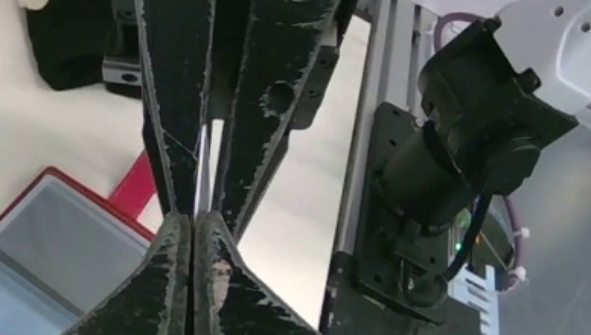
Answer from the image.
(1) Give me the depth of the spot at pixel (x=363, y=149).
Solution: Its depth is about 21.0 inches.
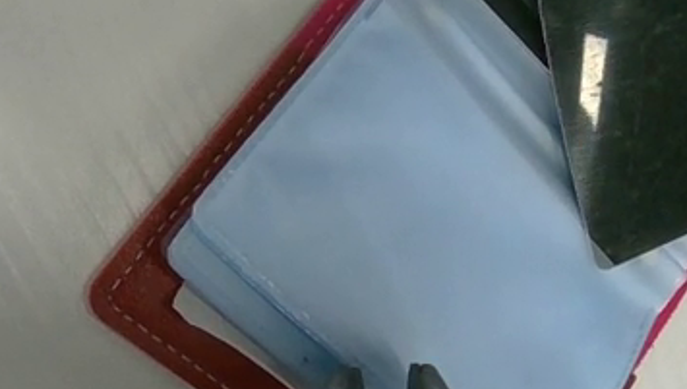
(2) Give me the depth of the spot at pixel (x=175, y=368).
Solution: Its depth is about 5.7 inches.
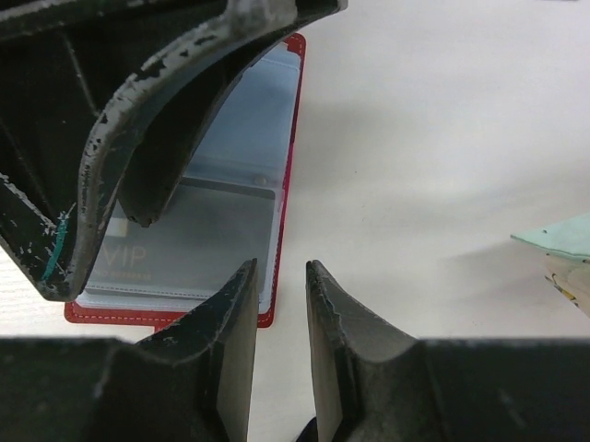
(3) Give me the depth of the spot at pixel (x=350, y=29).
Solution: Its depth is about 8.8 inches.
